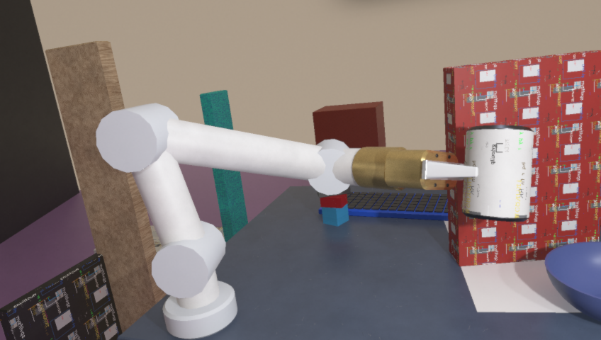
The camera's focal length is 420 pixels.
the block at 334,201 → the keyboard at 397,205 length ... 15 cm
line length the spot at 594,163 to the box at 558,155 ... 6 cm
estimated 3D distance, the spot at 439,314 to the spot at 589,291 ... 20 cm
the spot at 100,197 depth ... 145 cm
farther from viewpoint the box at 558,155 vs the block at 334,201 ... the block
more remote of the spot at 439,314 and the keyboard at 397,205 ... the keyboard at 397,205
